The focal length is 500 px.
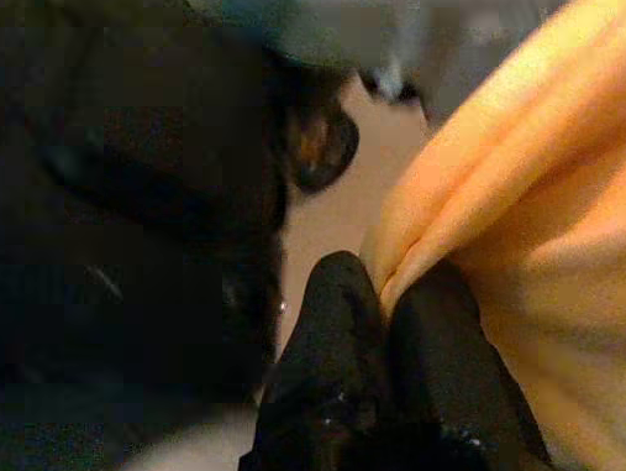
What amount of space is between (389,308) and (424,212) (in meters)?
0.015

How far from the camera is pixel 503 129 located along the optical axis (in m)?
0.067

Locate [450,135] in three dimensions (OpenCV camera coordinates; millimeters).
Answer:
(20, -14, 70)

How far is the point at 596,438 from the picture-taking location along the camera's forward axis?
0.268ft

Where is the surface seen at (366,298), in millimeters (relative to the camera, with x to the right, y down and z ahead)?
(8, 9, 73)

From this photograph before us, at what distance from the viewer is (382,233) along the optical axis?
7.7cm

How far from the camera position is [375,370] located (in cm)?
6.4

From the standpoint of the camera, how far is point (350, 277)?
75mm

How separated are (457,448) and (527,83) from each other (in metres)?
0.047

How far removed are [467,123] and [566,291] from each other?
0.030m

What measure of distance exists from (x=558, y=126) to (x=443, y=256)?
0.024 metres

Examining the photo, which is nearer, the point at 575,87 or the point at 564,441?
the point at 575,87

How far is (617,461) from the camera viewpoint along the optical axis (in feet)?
0.261

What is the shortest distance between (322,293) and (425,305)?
0.015 metres

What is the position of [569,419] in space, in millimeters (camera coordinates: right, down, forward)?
(45, 32, 85)

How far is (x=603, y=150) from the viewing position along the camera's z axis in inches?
2.78

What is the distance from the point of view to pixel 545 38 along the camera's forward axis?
66 mm

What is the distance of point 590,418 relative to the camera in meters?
0.082

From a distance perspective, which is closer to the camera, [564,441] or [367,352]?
[367,352]
